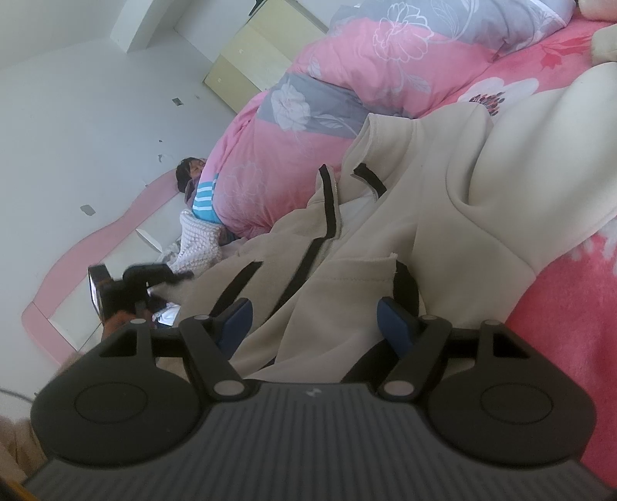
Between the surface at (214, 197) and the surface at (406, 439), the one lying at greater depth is the surface at (214, 197).
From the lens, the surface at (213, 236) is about 69.3 centimetres away.
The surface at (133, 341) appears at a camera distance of 7.6 centimetres.
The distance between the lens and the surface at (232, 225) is 71.0 centimetres.
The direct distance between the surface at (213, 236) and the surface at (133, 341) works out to 64.9 centimetres.
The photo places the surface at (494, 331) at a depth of 7.7 centimetres.
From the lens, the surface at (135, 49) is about 186.3 centimetres away.
